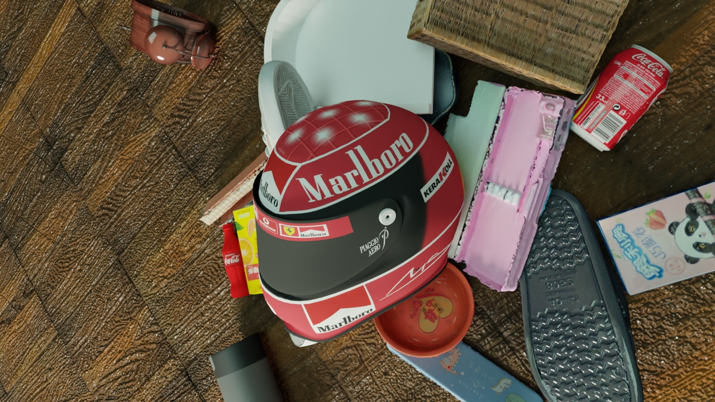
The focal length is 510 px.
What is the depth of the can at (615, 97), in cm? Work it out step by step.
Opposite edges: (654, 54), (583, 139)
Real size ≈ 12.2 cm
Size in the image = sqrt((654 - 583)^2 + (139 - 54)^2) = 111 px
Depth = focal length * real size / size in the image = 510 * 12.2 / 111 = 56.1 cm
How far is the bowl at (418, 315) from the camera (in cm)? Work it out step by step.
Opposite edges: (388, 344), (468, 283)
Real size ≈ 13.2 cm
Size in the image = sqrt((468 - 388)^2 + (344 - 283)^2) = 101 px
Depth = focal length * real size / size in the image = 510 * 13.2 / 101 = 66.7 cm
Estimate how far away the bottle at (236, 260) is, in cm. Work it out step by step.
Opposite edges: (225, 224), (240, 298)
Real size ≈ 12.1 cm
Size in the image = sqrt((240 - 225)^2 + (298 - 224)^2) = 76 px
Depth = focal length * real size / size in the image = 510 * 12.1 / 76 = 81.2 cm
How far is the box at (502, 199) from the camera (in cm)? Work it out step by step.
Opposite edges: (529, 90), (469, 275)
Real size ≈ 23.7 cm
Size in the image = sqrt((529 - 469)^2 + (275 - 90)^2) = 194 px
Depth = focal length * real size / size in the image = 510 * 23.7 / 194 = 62.3 cm
